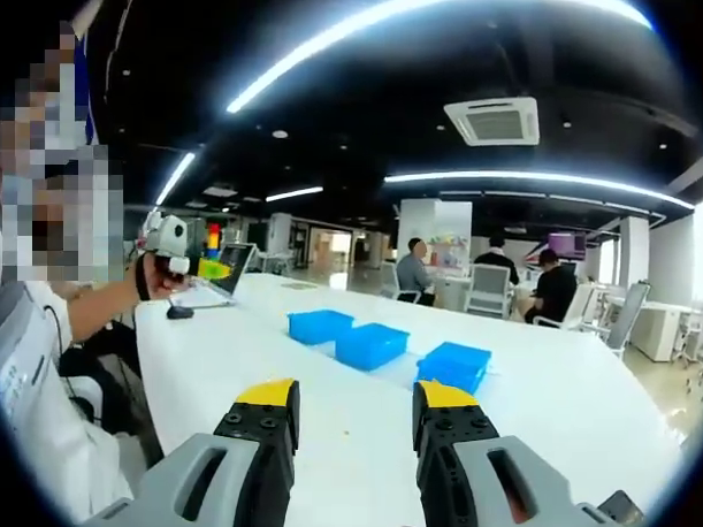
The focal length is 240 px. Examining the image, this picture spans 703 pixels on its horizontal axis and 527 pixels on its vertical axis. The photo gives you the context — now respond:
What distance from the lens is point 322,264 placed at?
15.404 ft

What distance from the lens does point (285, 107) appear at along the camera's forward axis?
8.028ft

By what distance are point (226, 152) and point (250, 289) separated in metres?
3.527

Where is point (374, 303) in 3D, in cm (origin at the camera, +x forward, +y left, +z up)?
(120.1, -11.5, -19.8)

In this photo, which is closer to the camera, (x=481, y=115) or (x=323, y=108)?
(x=481, y=115)

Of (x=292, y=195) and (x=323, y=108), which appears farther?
(x=292, y=195)

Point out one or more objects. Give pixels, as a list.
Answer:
- white desk (545, 415)

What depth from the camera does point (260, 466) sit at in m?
0.045

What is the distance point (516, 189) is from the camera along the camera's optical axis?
3.882m

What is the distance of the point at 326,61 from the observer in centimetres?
167.9

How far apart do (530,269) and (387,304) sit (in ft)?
15.093

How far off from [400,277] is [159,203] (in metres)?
6.037

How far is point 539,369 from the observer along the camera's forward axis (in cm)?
43.4

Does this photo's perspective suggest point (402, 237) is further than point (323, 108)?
Yes

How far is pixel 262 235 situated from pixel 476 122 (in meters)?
4.520

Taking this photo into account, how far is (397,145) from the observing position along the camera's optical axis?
318.2 centimetres

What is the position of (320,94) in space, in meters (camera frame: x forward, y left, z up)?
(2.209, 0.347, 1.870)

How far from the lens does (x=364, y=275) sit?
447.6 centimetres
